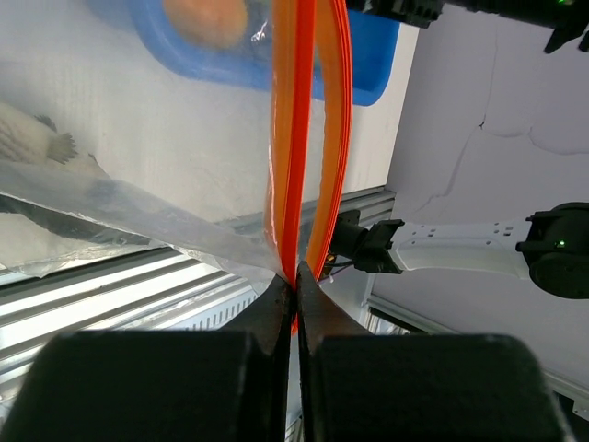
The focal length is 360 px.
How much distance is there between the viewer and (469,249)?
0.46m

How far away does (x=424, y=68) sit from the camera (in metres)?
0.80

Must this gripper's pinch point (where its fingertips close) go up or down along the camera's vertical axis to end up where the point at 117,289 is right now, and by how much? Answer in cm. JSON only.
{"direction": "down", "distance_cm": 5.0}

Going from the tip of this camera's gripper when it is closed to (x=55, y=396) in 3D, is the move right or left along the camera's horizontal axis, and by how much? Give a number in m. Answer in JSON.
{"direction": "left", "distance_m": 0.018}

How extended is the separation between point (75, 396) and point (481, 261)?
49.9 cm

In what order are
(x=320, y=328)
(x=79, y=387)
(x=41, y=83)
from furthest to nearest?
(x=41, y=83), (x=320, y=328), (x=79, y=387)

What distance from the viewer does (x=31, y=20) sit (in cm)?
23.4

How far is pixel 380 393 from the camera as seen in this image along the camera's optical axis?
0.03 m

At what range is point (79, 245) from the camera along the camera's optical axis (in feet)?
0.99

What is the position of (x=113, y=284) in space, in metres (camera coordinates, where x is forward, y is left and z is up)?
(0.339, 0.173, -0.063)

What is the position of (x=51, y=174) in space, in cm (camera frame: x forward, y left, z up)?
(27.0, 18.5, 3.4)

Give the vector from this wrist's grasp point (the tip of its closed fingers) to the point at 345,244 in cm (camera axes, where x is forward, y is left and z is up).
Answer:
(47.4, -8.8, -2.6)

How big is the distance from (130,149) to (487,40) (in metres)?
0.73

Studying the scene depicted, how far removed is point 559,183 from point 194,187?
0.70m

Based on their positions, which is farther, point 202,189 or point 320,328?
point 202,189

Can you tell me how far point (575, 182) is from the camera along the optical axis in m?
0.68

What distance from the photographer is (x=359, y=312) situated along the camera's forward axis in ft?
3.04

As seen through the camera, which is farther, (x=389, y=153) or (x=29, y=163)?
(x=389, y=153)

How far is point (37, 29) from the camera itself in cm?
23.7

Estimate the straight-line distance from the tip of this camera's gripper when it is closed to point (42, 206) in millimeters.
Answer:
228

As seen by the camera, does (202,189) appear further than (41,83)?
Yes

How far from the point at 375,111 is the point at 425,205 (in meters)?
0.29

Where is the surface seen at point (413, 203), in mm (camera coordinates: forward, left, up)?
(868, -286, 37)

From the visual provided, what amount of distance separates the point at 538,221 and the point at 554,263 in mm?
59

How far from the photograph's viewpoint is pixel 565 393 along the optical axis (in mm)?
735

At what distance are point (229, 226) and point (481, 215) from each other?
60.0cm

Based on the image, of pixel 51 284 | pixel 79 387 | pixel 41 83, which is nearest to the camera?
pixel 79 387
